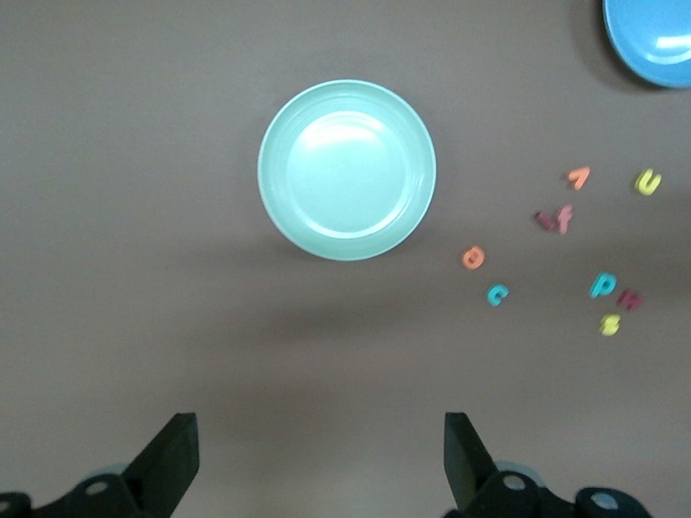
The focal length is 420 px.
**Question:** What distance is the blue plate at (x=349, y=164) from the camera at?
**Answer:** 18.9 inches

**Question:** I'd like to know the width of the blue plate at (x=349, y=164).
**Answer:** 7.8 inches

